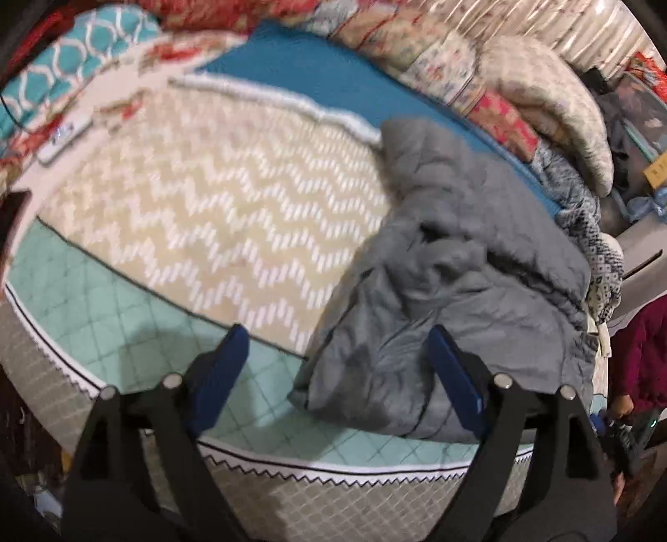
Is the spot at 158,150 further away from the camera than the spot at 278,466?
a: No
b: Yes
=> b
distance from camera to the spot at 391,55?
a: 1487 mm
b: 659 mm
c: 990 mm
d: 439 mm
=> d
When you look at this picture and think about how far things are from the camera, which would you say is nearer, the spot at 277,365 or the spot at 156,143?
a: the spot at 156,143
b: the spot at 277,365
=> b
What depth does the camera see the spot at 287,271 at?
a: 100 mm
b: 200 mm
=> b
